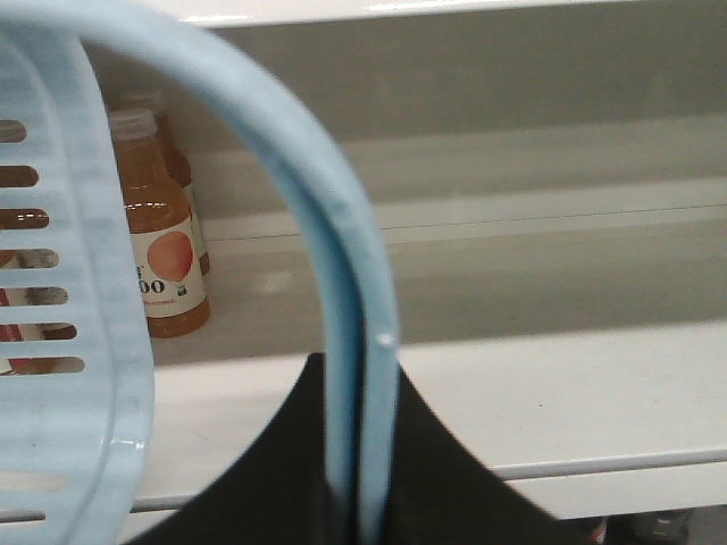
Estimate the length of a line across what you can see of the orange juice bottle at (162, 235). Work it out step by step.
Real span: about 19.1 cm
Opposite edges: (137, 109), (182, 334)
Span in pixels = sqrt((182 - 137)^2 + (334 - 109)^2) = 229 px
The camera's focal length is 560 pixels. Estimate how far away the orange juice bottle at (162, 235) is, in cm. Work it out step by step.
Distance from the camera = focal length * real span / span in pixels = 560 * 19.1 / 229 = 46.7 cm
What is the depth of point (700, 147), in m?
0.620
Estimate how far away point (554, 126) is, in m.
0.604
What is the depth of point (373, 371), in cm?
6.8
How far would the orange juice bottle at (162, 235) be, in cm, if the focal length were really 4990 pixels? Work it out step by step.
Distance from the camera = focal length * real span / span in pixels = 4990 * 19.1 / 229 = 416.2 cm
